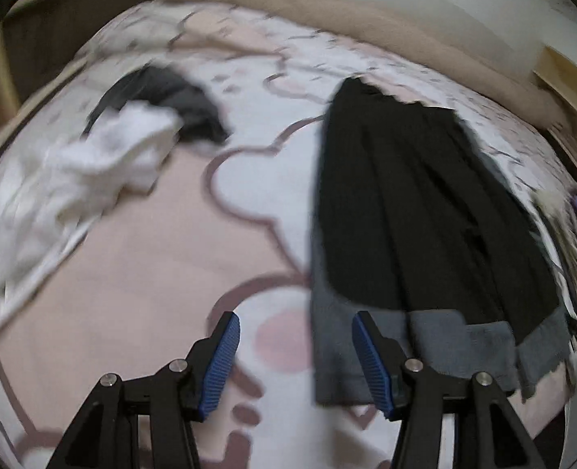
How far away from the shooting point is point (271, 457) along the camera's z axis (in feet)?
0.314

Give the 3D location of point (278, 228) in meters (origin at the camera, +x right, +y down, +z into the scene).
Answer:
(-0.008, -0.005, 0.198)

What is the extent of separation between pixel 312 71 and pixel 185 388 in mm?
523

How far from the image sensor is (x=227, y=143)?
252 mm

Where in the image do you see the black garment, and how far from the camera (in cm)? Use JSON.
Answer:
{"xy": [410, 219], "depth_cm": 21.3}

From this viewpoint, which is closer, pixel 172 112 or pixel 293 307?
pixel 293 307

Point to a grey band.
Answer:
[451, 345]

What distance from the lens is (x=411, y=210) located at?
22.0cm

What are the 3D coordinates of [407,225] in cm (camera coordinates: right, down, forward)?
(10.8, -0.9, 20.8)

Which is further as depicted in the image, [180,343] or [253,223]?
[253,223]

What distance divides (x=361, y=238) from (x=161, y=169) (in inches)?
7.59

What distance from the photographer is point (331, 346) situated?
0.141 meters

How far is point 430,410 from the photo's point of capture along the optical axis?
4.8 centimetres

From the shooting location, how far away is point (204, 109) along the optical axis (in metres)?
0.236

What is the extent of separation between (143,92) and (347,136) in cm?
25.7

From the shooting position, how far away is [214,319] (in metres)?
0.143

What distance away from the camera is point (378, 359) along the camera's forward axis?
0.077m

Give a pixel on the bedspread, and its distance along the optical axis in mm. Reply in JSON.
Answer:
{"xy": [167, 268], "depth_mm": 158}

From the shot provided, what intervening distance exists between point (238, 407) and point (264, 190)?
173mm

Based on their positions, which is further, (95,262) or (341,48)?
(341,48)
